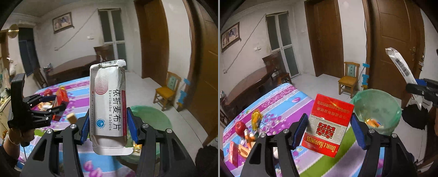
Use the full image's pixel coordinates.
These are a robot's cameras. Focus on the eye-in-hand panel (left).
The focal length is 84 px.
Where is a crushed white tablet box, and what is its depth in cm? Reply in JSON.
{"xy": [109, 107], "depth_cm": 10.6}
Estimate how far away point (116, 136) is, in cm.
9.3
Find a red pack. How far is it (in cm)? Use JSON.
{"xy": [61, 98], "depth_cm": 18.9}
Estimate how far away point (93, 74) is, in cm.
12.6
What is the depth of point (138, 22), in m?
1.318
